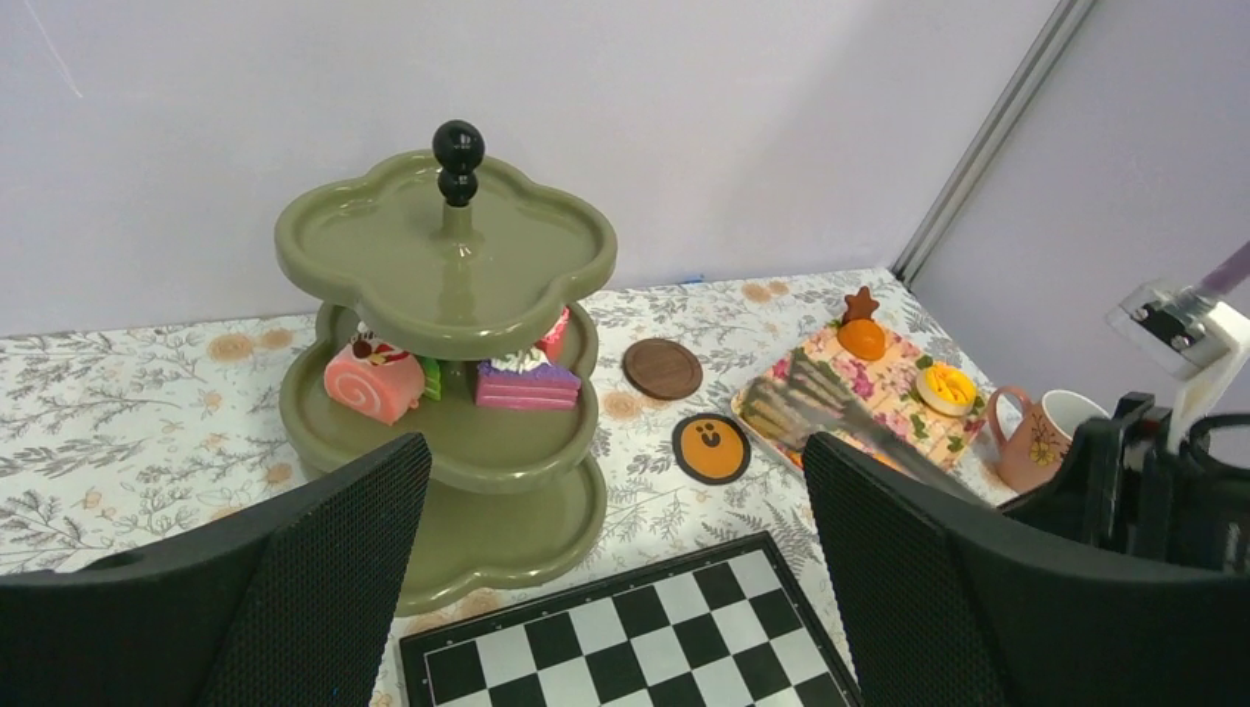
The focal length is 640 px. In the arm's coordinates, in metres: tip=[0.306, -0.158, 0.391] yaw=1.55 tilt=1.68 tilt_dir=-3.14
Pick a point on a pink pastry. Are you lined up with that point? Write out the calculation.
Pink pastry: at (375, 376)
Spot straight below the gripper: below the picture
Gap right in the picture ≈ -0.121 m
Gap up in the picture ≈ 0.188 m
Picture right, in the arm's axes = (cos(yaw), sin(yaw)) = (cos(1.55), sin(1.55)) = (0.021, 1.000)
Picture up, in the arm's axes = (-sin(yaw), cos(yaw)) = (-1.000, 0.021)
Move = gap right × picture right + gap up × picture up = -0.121 × (0.021, 1.000) + 0.188 × (-1.000, 0.021) = (-0.191, -0.117) m
Target = tip + move = (0.306, -0.158) + (-0.191, -0.117) = (0.115, -0.275) m
Length of the move = √((-0.191)² + (-0.117)²) = 0.224 m
Lined up (within 0.02 m)? 0.224 ≥ 0.02, so no
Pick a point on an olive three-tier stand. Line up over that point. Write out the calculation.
Olive three-tier stand: at (444, 251)
Spot straight below the gripper: below the picture
Gap right in the picture ≈ -0.088 m
Gap up in the picture ≈ 0.232 m
Picture right, in the arm's axes = (cos(yaw), sin(yaw)) = (cos(1.55), sin(1.55)) = (0.021, 1.000)
Picture up, in the arm's axes = (-sin(yaw), cos(yaw)) = (-1.000, 0.021)
Move = gap right × picture right + gap up × picture up = -0.088 × (0.021, 1.000) + 0.232 × (-1.000, 0.021) = (-0.234, -0.083) m
Target = tip + move = (0.306, -0.158) + (-0.234, -0.083) = (0.072, -0.241) m
Length of the move = √((-0.234)² + (-0.083)²) = 0.248 m
Lined up before moving (within 0.02 m)? 0.248 ≥ 0.02, so no
